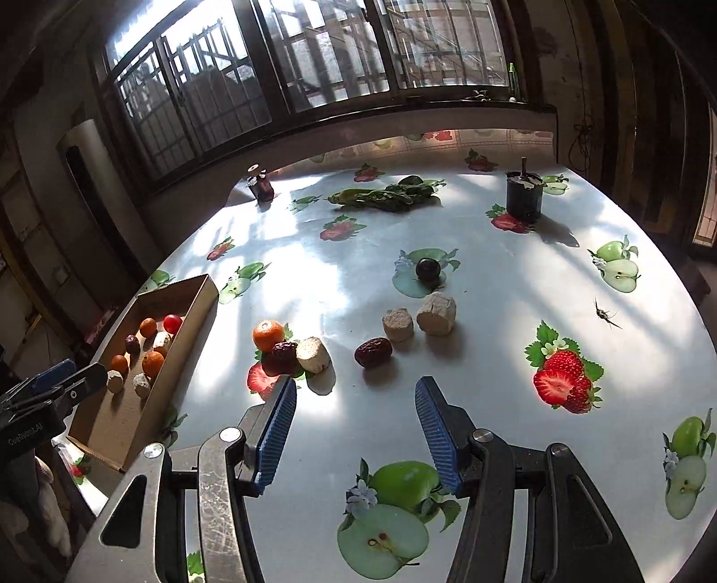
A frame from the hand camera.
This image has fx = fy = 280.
(1) Using depth, how far is the dark round fruit at (428, 269) from the fruit-print tablecloth at (493, 314)?
Solution: 8.4 centimeters.
(2) Which of the pale chunk at (313, 354) and the dark round fruit at (428, 269) is at the greater distance from the camera?
Solution: The dark round fruit.
(3) what is distance of the spot at pixel (465, 389) to the camera
Solution: 19.7 centimeters.
(4) Distance of the pale chunk at (313, 354) relative to the red date at (373, 352)?
Solution: 5.2 centimeters.
(5) Estimate how far from the lens the fruit-print tablecloth at (493, 314) is.
Solution: 23.8 centimeters.
